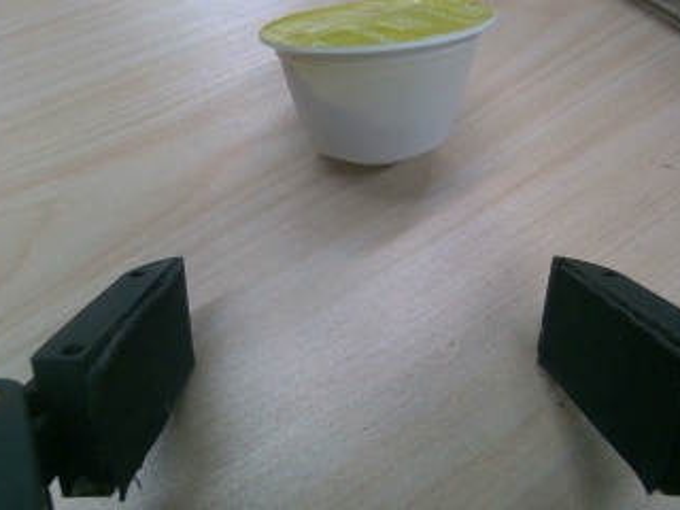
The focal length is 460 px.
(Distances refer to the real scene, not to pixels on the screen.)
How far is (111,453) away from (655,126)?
6.47 inches

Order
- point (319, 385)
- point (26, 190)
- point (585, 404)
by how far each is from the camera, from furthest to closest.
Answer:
point (26, 190) > point (319, 385) > point (585, 404)

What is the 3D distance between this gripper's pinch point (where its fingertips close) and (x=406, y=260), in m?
0.014

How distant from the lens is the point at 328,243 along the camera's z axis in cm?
11.9

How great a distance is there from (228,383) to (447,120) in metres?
0.082

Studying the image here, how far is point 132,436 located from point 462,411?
0.217 ft

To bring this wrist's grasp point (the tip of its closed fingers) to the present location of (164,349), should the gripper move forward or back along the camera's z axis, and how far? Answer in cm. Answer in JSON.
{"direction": "back", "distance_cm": 3.6}

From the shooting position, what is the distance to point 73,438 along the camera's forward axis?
0.194 ft

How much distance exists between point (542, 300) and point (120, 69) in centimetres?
14.5

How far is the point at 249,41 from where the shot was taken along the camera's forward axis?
0.511 feet

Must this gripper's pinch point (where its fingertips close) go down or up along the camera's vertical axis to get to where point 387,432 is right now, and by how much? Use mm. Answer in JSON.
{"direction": "down", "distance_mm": 30}

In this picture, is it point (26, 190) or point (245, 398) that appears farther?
point (26, 190)

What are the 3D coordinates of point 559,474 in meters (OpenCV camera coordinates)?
(0.045, 0.045, 0.095)

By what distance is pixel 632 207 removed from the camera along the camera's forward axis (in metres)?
0.128

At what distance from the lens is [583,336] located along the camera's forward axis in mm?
81

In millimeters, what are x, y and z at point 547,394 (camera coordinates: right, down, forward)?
(45, 31, 102)

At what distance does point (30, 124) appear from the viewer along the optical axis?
0.135 m

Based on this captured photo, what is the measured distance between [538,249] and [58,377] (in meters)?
0.109

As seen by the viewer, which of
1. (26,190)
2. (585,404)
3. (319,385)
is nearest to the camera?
(585,404)

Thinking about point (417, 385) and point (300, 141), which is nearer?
point (417, 385)

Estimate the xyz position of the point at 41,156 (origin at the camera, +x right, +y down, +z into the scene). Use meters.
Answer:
(-0.086, -0.029, 0.129)

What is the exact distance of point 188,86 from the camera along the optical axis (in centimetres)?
14.5

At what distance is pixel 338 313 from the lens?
0.360ft

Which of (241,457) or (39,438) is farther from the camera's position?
(241,457)

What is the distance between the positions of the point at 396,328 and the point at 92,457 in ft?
0.222

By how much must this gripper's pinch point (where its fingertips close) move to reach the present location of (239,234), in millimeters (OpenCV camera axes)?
(-31, -13, 5)

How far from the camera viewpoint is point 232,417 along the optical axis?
0.097 m
